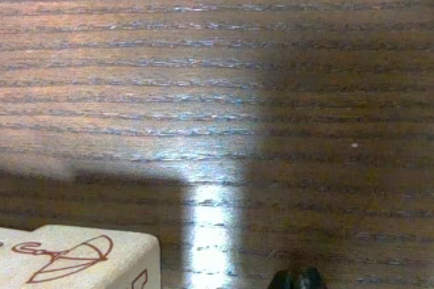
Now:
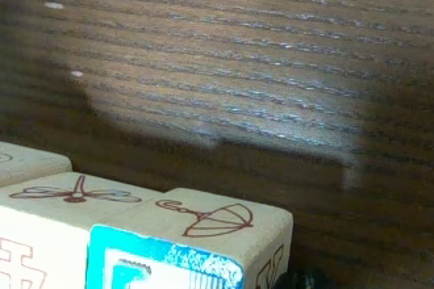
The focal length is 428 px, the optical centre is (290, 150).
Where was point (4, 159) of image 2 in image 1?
out of view
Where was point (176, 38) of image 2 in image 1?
[3, 36]
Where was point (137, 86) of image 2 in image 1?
out of view
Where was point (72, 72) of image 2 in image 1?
out of view
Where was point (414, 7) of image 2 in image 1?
out of view
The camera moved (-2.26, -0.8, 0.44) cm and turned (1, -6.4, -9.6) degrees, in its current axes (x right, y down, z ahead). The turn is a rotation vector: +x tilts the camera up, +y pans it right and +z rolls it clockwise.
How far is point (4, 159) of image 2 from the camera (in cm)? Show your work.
Same point in image 1: out of view, so can't triangulate
Estimated depth ≈ 10.0 cm
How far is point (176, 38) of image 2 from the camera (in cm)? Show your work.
Same point in image 1: (3, 36)
Lens distortion: small
Corrected for the turn = (3, 36) rotated by (-1, 6.4, 9.6) degrees = (89, 11)
Parallax in x = 89 - 176 = -87 px
Pixels from centre = 89 - 290 = -201 px
Depth = (focal length × move right - pixels from centre × move ahead) / parallax = (428 × (-2.26) - (-201) × 0.44) / (-87) = (-967.28 - (-88.44)) / (-87) = -878.84 / (-87) = 10.1 cm
